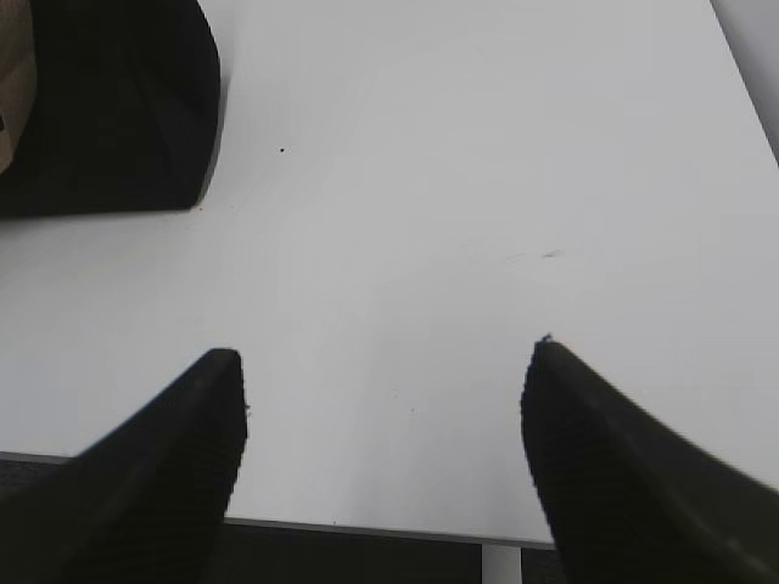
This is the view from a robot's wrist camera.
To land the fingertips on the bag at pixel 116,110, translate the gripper 16 cm to the left, 1 cm up and 28 cm forward.
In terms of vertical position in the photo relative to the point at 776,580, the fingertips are further up.
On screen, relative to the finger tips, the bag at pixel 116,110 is higher.
